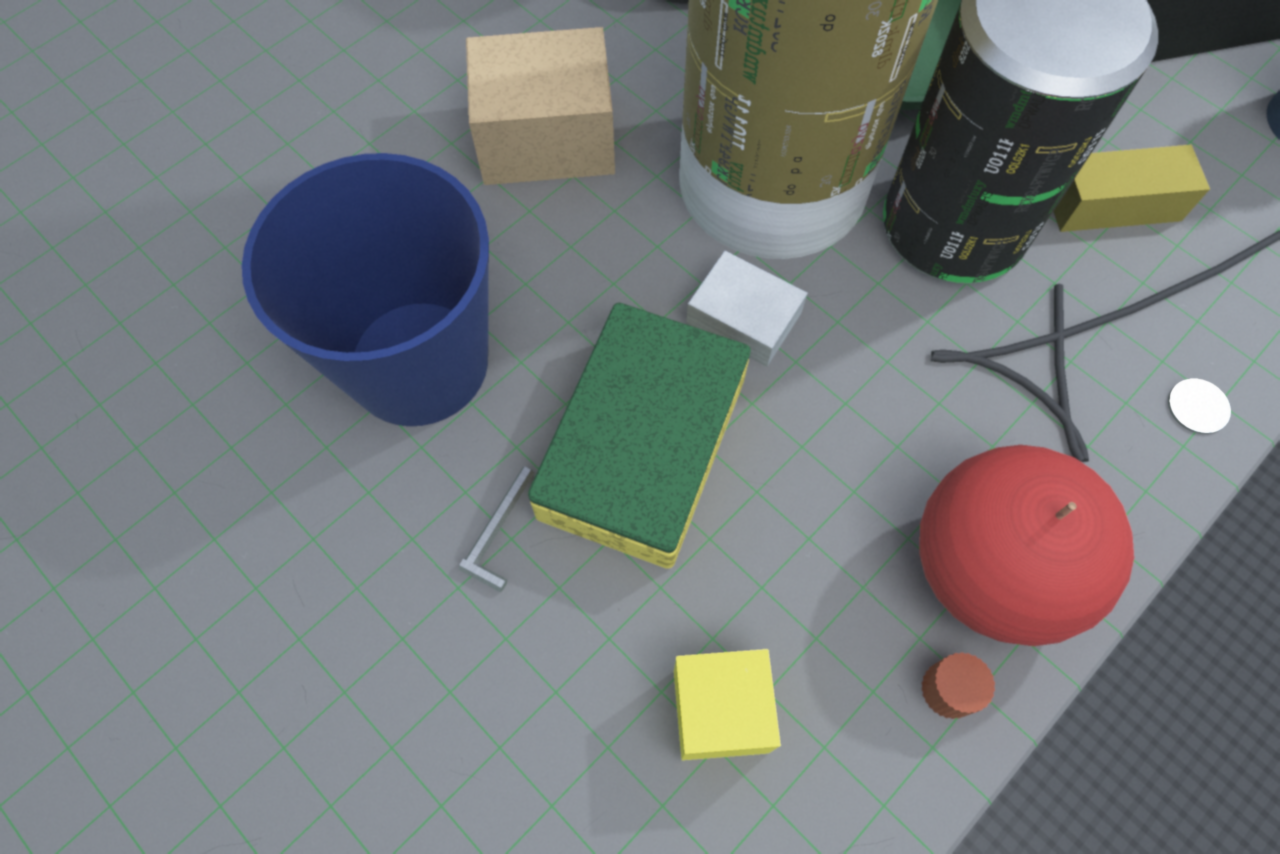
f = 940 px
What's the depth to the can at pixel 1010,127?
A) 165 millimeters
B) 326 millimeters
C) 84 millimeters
B

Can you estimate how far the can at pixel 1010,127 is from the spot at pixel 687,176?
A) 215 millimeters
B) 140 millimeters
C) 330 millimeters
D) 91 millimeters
B

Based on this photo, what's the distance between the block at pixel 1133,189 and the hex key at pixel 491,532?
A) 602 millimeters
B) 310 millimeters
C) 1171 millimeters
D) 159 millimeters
B

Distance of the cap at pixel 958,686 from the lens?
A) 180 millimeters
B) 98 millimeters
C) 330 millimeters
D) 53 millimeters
C

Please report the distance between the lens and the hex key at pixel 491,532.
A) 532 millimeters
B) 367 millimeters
B

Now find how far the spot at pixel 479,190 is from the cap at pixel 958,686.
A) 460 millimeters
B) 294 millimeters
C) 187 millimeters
B

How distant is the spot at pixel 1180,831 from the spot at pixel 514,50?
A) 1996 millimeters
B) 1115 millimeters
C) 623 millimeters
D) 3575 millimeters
B

